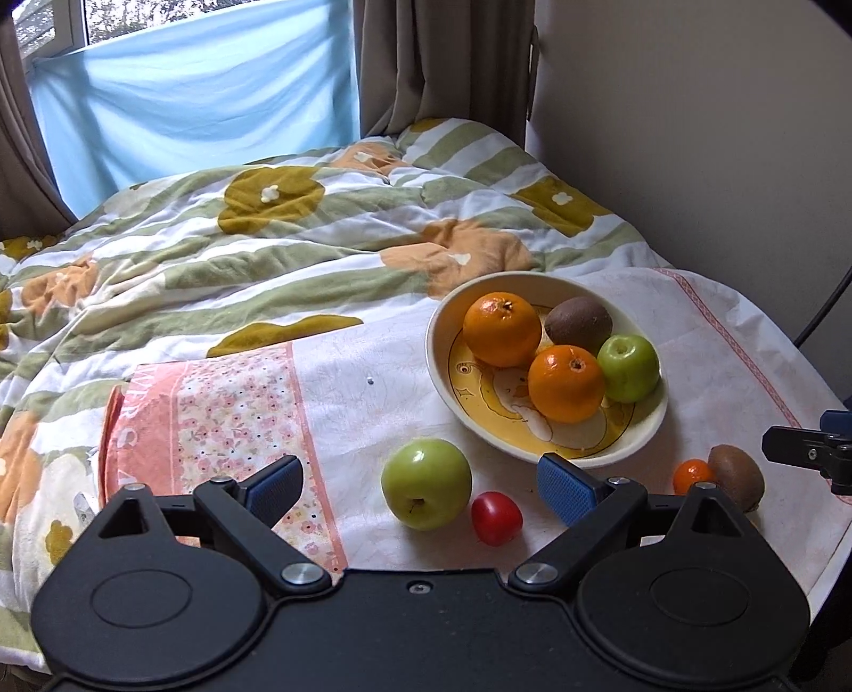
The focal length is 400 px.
If every pixel's y is replaced by the image height minus y, which side of the large green apple at (427, 482) does the kiwi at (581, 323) land on, right or left? right
If a sheet slid horizontally across the camera's lens and covered the round green apple at (628, 361) before the large green apple at (427, 482), which side did it come in from, right or left? right
After mirroring the image left-to-right, is the kiwi on the left or right side? left
Which image direction, left or right, takes a centred tool away from the round green apple at (628, 361)? left
If the photo is rotated 90 degrees clockwise, which ends up farther right: the large green apple at (427, 482) or the kiwi? the kiwi
